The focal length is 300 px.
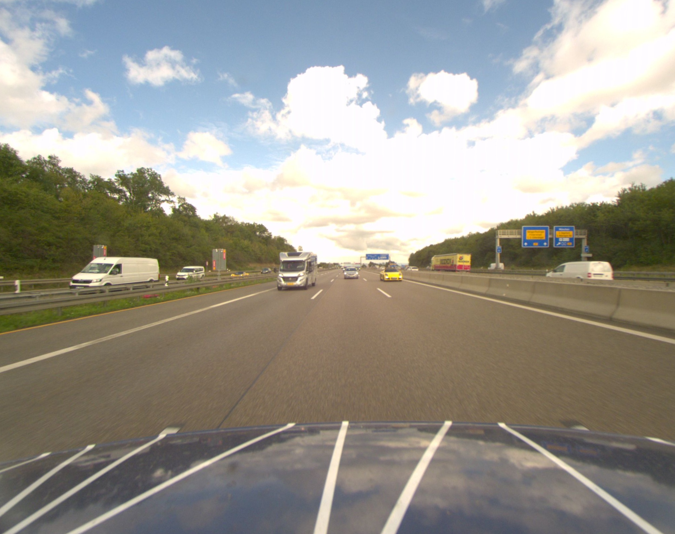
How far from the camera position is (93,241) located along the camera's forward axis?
34.1 m

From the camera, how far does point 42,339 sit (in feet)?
26.6

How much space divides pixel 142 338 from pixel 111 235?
36.6 meters

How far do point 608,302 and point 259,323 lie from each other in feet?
31.1

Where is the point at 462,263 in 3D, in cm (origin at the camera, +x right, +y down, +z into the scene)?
(2142, -54, 5154)

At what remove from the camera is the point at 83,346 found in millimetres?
7113

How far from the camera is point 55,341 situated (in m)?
7.89

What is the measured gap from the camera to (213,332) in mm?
8109

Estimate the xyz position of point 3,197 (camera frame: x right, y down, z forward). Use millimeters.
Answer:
(-26674, -5525, 25181)

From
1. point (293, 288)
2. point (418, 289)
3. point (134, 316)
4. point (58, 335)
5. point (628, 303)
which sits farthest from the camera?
point (293, 288)

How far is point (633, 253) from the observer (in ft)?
167

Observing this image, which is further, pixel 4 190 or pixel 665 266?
pixel 665 266

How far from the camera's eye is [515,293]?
39.5 feet

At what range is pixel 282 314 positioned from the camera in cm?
1100

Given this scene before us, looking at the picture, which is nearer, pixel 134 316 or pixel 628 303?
pixel 628 303

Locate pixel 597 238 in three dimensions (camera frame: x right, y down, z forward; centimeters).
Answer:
(5389, -584, 6151)

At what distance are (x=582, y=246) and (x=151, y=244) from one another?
80.4 m

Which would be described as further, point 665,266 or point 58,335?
point 665,266

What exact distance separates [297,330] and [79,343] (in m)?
5.20

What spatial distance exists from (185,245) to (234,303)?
146ft

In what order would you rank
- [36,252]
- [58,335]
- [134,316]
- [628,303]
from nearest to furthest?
[628,303], [58,335], [134,316], [36,252]

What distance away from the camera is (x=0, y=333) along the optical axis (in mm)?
8789

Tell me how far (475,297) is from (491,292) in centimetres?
81
